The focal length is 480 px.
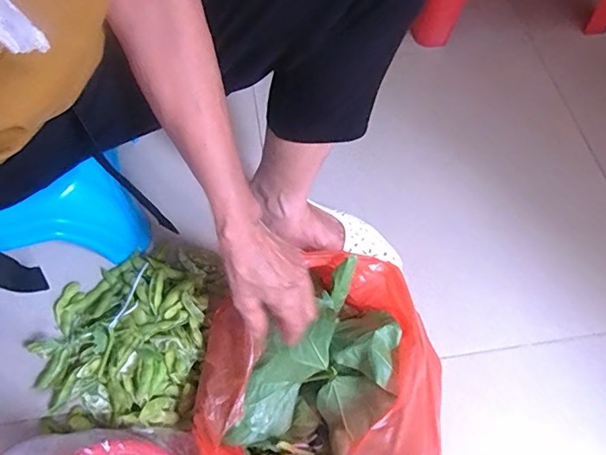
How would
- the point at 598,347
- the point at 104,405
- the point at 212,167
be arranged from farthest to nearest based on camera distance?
the point at 598,347 → the point at 104,405 → the point at 212,167

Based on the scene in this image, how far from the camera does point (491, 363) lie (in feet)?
2.05

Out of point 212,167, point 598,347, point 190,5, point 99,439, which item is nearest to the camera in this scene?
point 190,5

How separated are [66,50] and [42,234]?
14.24 inches

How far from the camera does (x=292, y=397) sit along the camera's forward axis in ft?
1.76

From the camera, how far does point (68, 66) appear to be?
0.906 feet

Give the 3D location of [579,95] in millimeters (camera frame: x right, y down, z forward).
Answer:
(469, -227, 830)

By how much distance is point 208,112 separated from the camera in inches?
14.67

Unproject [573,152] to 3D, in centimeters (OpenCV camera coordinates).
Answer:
(42.1, -12.0, 76.9)

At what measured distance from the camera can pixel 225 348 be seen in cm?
54.4

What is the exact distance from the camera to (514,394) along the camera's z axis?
613mm

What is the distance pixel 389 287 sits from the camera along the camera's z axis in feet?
1.83

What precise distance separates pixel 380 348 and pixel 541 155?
0.47m

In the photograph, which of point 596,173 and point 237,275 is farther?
point 596,173

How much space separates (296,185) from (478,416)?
0.34 meters

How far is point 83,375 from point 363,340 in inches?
12.79

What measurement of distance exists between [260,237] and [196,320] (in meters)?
0.21

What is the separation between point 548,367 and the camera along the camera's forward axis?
0.63 metres

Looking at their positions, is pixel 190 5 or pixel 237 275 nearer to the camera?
pixel 190 5

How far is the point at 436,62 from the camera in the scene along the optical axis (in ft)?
2.78

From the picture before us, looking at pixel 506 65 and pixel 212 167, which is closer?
pixel 212 167

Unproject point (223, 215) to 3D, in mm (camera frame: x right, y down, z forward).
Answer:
(-67, -11, 401)

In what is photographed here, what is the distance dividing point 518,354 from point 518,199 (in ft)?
0.76
